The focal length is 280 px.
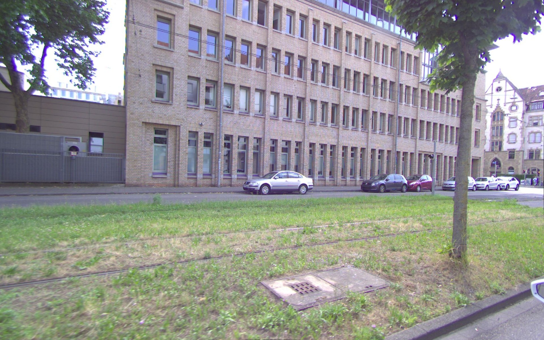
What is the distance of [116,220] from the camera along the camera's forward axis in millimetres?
6698

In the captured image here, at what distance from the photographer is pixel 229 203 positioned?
10.3 m

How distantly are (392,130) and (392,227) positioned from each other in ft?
78.8

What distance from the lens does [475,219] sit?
29.7 feet

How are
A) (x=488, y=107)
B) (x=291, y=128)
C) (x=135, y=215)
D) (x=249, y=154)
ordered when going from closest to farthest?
(x=135, y=215)
(x=249, y=154)
(x=291, y=128)
(x=488, y=107)

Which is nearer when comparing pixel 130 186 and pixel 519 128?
pixel 130 186

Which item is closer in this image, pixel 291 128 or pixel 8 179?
pixel 8 179

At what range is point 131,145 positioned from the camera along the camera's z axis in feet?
55.2

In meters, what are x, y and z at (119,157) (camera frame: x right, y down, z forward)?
(-9.23, -0.87, 16.73)

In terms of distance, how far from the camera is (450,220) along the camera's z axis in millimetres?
4192

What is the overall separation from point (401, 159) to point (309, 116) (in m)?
12.9

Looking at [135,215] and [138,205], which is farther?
[138,205]

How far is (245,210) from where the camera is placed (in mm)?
9017

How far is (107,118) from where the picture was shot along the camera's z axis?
62.1 feet

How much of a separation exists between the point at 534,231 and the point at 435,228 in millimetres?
2710

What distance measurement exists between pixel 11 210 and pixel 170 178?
35.9 ft

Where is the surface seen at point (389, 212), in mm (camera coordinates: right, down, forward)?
(3943, 1326, 9558)

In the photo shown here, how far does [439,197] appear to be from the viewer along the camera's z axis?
15918mm

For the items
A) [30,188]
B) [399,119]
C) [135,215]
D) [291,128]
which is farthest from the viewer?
[399,119]

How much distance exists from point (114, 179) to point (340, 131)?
722 inches

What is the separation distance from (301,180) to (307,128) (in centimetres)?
714

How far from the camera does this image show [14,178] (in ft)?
47.1

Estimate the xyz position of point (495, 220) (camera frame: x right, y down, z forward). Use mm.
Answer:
(6981, 1478, 8812)
